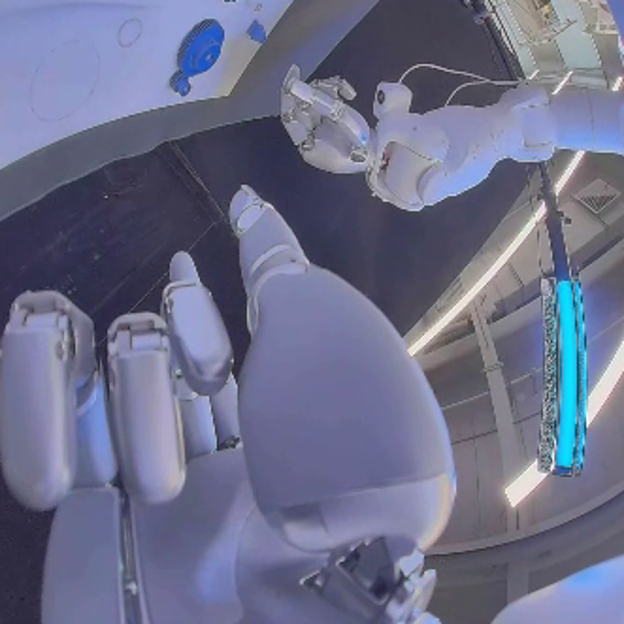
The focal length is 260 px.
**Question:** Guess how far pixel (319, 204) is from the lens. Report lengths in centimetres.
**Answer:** It's 105cm away.

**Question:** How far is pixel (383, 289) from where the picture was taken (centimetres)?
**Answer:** 126cm, roughly.

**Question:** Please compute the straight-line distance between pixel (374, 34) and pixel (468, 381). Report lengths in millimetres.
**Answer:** Straight line: 2770mm.

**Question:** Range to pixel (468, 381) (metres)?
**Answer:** Estimated at 2.53m.

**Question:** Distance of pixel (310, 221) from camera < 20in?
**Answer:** no

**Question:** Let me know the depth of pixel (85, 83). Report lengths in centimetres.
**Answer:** Estimated at 12cm.

